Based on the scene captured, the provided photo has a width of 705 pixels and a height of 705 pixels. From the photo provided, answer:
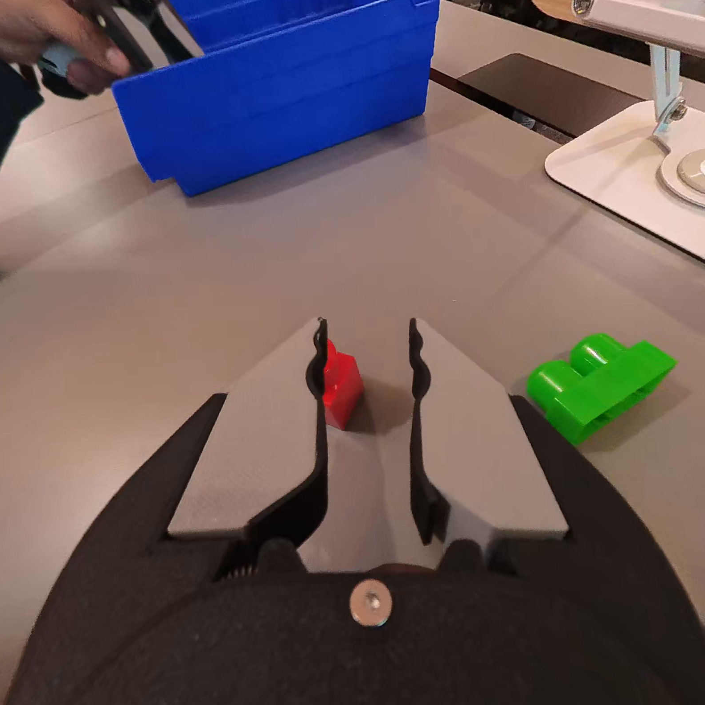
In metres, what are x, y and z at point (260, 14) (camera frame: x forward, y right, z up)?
(0.421, -0.104, 0.387)

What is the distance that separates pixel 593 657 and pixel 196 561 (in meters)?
0.06

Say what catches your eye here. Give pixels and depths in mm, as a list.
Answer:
- blue bin [275, 81]: 305 mm
- green two-stud block [599, 384]: 172 mm
- small red block [342, 391]: 192 mm
- grey worktop [219, 280]: 296 mm

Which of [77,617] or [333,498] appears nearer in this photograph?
[77,617]

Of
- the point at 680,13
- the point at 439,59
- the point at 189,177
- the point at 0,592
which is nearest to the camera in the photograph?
the point at 680,13

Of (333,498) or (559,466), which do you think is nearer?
(559,466)

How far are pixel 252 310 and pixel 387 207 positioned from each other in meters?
0.15

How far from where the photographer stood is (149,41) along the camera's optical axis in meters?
0.30

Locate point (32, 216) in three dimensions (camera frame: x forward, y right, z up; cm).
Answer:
(38.3, -32.2, 13.7)

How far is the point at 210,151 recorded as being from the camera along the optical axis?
0.33 m

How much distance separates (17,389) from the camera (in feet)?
0.87

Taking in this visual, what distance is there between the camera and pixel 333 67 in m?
0.31

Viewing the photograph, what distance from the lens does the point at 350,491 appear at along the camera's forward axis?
0.639ft

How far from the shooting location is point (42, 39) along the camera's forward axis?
0.968 ft

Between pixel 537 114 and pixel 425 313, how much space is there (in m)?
0.28

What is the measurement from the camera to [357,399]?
0.714 ft

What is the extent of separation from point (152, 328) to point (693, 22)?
36.1 cm

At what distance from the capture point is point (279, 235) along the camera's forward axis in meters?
0.32
